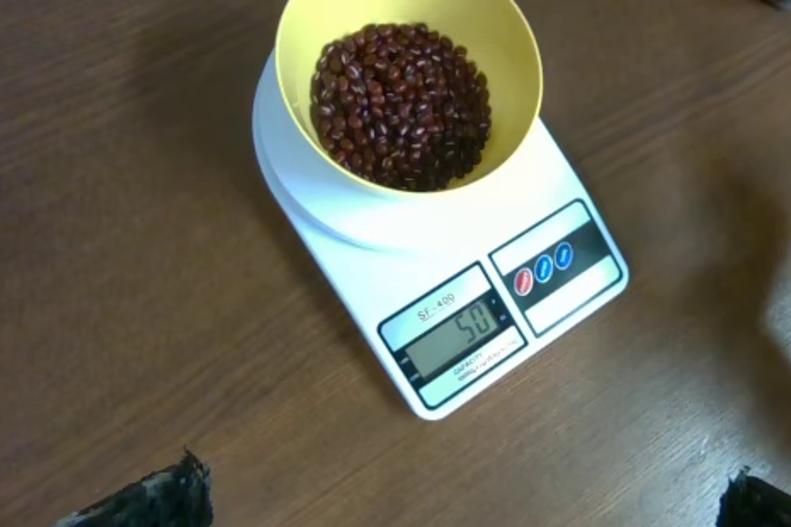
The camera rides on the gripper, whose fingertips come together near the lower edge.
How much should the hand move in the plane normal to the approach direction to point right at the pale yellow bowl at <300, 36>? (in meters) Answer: Move the gripper 0.079 m left and 0.073 m up.
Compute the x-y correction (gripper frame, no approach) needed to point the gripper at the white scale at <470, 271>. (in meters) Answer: In the gripper's frame, pointing the fingers straight at the white scale at <470, 271> calls for a shift of 0.002 m left and 0.045 m down.
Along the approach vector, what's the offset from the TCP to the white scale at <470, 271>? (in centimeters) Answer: 21.3 cm more.
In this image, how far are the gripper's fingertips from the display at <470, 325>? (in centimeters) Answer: Close to 21.2 cm.
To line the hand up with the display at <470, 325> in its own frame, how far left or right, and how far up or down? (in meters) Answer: The sideways and vertical offset from the gripper's axis to the display at <470, 325> is 0.002 m left and 0.072 m down.
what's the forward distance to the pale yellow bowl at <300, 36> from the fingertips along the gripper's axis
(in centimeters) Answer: 20.7 cm forward.
